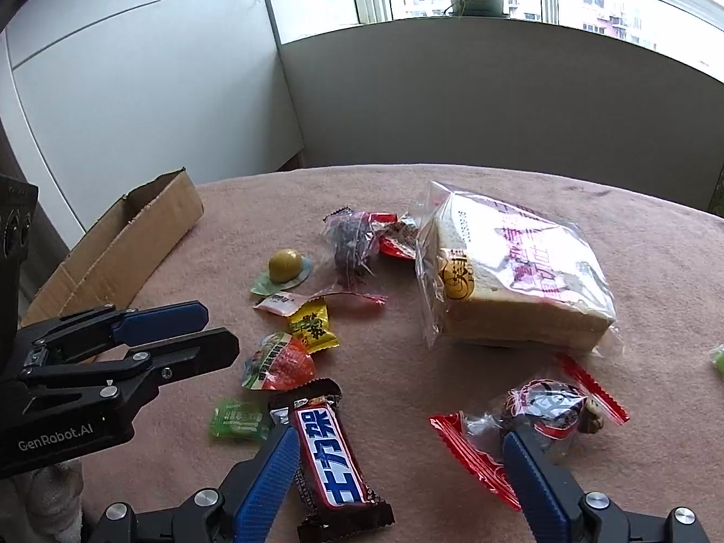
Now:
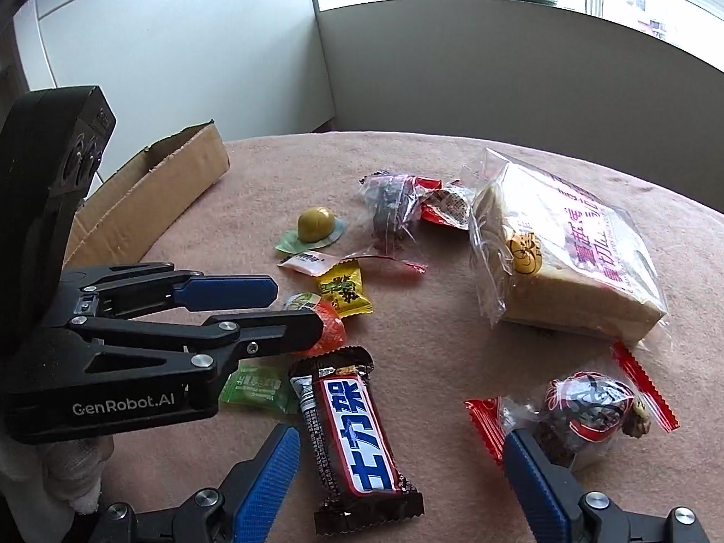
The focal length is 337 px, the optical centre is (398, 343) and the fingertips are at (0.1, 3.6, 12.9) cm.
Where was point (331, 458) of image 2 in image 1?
[308, 478]
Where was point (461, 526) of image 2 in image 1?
[430, 532]
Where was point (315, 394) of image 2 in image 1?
[291, 423]
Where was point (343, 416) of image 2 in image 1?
[316, 441]
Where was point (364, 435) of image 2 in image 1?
[334, 456]
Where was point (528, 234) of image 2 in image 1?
[461, 261]
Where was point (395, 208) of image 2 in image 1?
[353, 246]
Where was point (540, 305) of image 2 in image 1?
[478, 326]
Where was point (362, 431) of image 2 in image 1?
[332, 453]
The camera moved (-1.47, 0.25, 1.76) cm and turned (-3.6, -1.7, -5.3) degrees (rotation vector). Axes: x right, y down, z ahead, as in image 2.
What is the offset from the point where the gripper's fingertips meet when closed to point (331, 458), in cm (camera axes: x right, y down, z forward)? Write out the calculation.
Same point in image 1: (308, 478)
Lens distortion: too large to triangulate
Depth by eye ≈ 12.0 cm
Right of the camera ≈ -2.5 cm
Down from the camera ≈ 4.4 cm
Offset = (right, down, depth) - fingertips = (-2.5, 4.4, 12.0) - (0.1, 3.6, 12.9) = (-2.6, 0.8, -0.9) cm
Between the fingers? maybe
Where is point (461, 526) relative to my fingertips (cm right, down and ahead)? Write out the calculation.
Same point in image 1: (430, 532)
Lens distortion: too large to triangulate
Depth by eye ≈ 11.9 cm
Right of the camera ≈ 2.6 cm
Down from the camera ≈ 7.4 cm
Offset = (right, down, depth) - fingertips = (2.6, 7.4, 11.9) - (0.1, 3.6, 12.9) = (2.5, 3.8, -1.0) cm
Between the fingers? no
